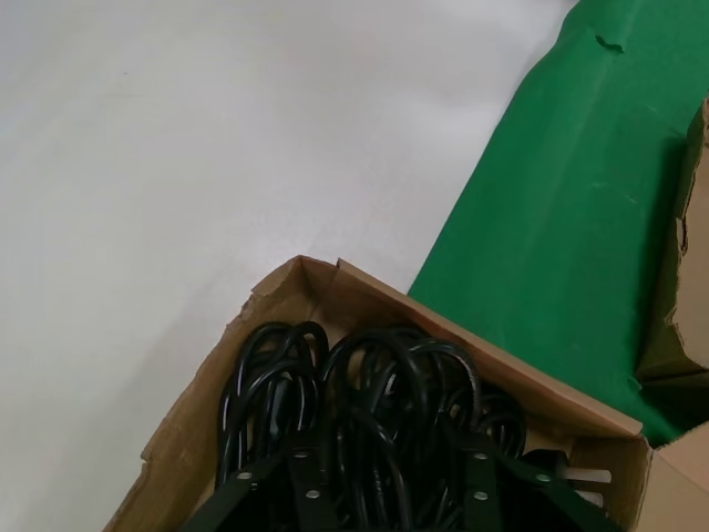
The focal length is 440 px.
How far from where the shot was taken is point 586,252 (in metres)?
0.314

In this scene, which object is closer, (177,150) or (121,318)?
(121,318)

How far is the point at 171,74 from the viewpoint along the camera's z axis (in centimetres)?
31.0

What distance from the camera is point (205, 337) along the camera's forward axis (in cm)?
25.1

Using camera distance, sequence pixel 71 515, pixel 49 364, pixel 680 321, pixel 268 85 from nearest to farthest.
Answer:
pixel 71 515 < pixel 49 364 < pixel 680 321 < pixel 268 85

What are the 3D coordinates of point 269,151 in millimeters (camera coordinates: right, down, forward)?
(-61, -82, 304)

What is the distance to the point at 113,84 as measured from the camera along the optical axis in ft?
0.978

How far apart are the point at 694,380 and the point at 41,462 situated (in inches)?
14.01

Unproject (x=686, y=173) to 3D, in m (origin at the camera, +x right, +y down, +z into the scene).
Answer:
(0.254, -0.074, 0.331)

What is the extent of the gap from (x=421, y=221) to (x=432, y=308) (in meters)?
0.067

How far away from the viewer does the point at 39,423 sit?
22.0 centimetres

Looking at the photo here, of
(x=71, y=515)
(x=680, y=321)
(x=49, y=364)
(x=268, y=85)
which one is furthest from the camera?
(x=268, y=85)

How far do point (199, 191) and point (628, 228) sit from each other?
31.5 centimetres

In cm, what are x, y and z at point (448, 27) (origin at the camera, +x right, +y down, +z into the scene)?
(8.1, -21.5, 38.3)

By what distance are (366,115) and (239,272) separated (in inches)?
6.12

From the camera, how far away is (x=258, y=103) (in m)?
0.316

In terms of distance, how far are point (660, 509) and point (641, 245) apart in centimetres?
19.5

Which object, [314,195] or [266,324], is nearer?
[266,324]

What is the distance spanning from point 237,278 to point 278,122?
0.401 feet

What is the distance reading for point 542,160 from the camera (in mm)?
335

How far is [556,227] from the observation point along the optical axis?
31.6 cm

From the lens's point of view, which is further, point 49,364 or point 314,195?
point 314,195

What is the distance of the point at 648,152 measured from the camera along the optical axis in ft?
1.200
